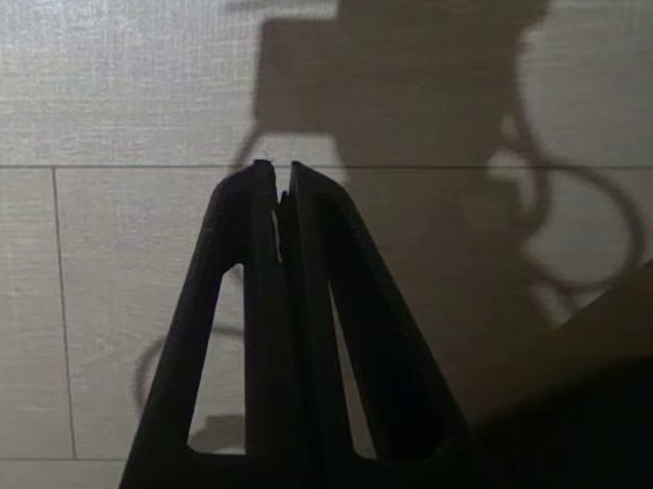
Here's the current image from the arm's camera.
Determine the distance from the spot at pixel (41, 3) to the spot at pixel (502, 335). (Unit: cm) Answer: The direct distance between the spot at pixel (41, 3) and the spot at pixel (502, 335) works out to 32.1 cm.
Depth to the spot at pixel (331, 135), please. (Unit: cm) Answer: The depth of the spot at pixel (331, 135) is 47.6 cm.
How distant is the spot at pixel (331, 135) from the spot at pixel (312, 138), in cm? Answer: The distance separating the spot at pixel (312, 138) and the spot at pixel (331, 135) is roughly 1.0 cm.
